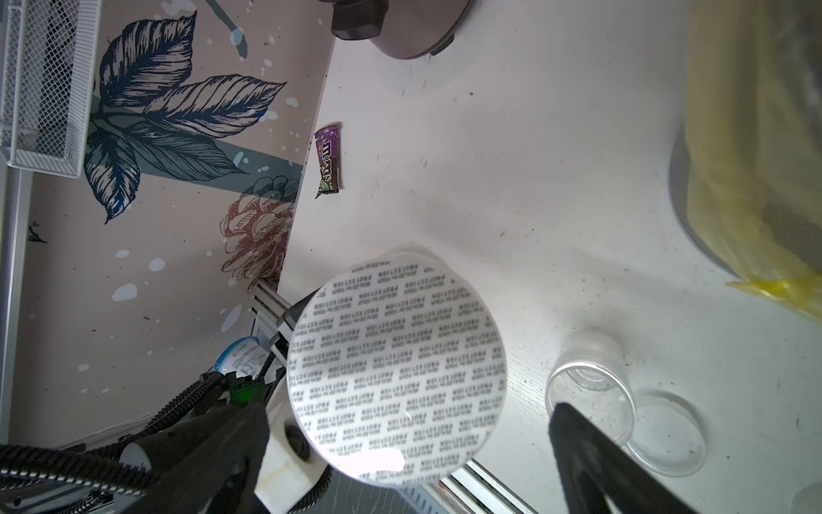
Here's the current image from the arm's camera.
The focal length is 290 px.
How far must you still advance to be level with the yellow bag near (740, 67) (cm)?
Roughly 4.7cm
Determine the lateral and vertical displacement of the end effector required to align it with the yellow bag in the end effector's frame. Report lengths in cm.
Right by 10.7cm and up by 9.7cm
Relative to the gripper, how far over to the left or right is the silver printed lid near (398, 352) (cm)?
Left by 0.5cm
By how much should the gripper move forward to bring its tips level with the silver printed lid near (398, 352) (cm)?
Roughly 1.9cm
